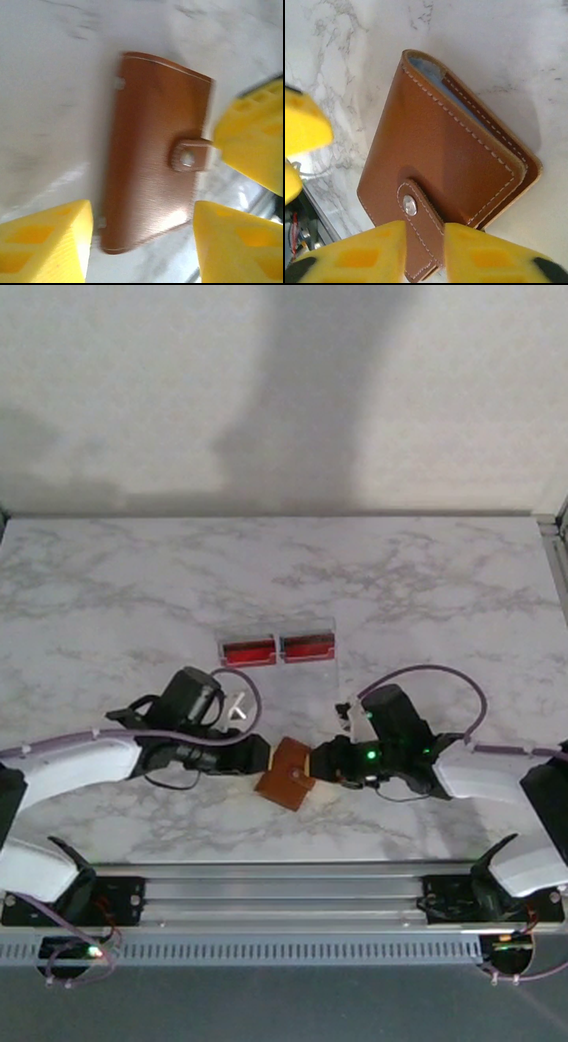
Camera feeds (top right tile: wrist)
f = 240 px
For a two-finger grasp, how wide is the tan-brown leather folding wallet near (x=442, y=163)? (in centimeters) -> 6.8
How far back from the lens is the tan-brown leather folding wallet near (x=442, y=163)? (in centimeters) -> 9.4
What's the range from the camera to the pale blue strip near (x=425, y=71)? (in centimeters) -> 10.1
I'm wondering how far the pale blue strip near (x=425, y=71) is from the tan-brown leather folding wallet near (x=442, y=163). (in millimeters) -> 39
